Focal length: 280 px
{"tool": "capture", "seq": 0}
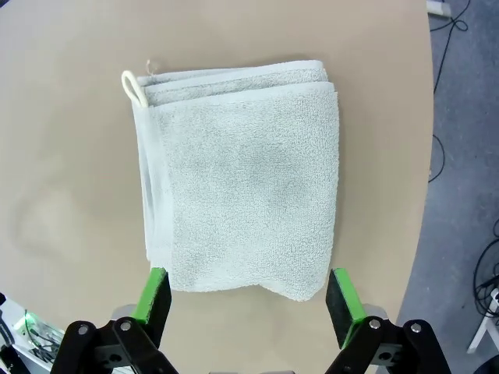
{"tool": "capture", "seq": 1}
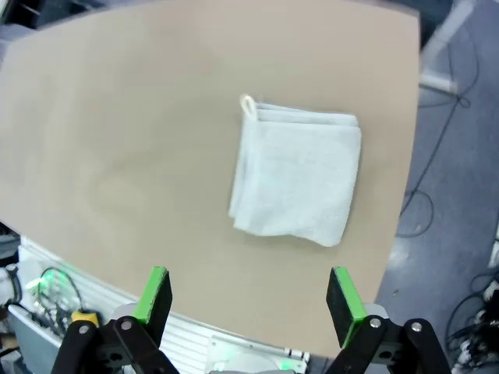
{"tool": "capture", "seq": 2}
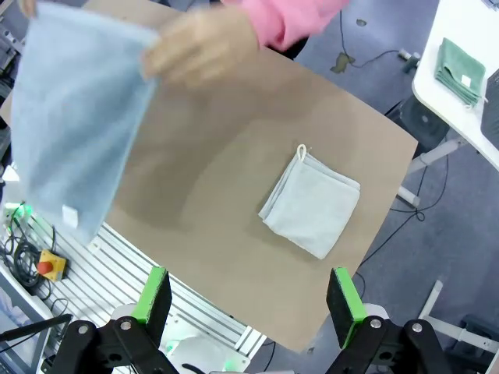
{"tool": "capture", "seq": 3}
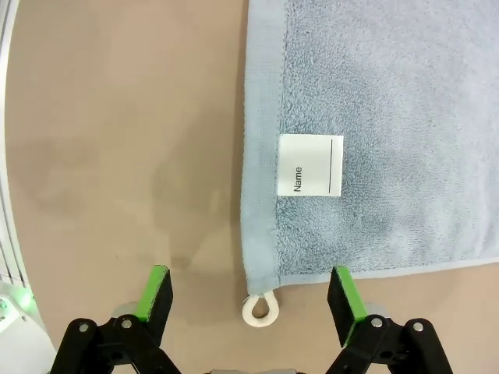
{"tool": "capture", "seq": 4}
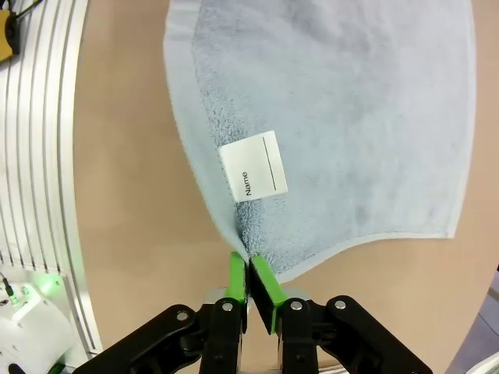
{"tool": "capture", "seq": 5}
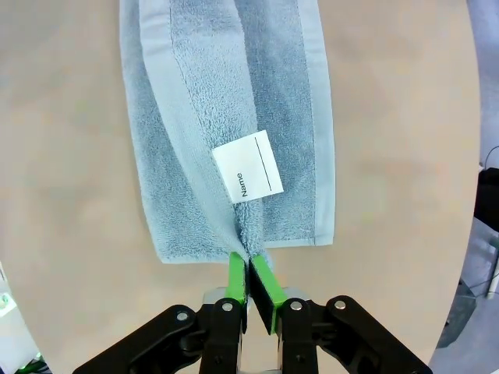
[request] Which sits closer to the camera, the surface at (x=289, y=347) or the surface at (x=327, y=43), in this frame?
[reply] the surface at (x=289, y=347)
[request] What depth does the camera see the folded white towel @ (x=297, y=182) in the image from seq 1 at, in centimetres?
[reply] 39.0 centimetres
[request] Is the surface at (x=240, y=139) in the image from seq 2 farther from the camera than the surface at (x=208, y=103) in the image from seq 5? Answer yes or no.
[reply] yes
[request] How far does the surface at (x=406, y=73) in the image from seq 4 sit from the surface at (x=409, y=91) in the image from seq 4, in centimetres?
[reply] 1.9 centimetres
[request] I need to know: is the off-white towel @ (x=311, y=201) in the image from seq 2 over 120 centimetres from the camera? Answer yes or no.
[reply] no
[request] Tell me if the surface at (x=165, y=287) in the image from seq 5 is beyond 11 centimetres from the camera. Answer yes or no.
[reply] yes
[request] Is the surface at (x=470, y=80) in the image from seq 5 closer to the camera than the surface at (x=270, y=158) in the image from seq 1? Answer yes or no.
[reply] yes
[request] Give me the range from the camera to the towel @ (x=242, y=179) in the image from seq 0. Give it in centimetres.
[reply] 21.7 centimetres
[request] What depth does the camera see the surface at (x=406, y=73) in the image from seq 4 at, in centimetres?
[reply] 23.8 centimetres
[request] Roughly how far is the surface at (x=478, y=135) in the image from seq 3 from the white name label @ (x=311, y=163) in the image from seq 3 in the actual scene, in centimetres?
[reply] 12.1 centimetres
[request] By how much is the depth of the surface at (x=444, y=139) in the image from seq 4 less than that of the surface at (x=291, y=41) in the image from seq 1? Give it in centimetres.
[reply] 13.9 centimetres
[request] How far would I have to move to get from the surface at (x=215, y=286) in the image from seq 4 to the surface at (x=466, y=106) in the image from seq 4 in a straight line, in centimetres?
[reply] 35.1 centimetres
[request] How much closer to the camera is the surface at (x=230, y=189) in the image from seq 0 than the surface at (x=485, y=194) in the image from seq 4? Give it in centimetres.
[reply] 6.6 centimetres
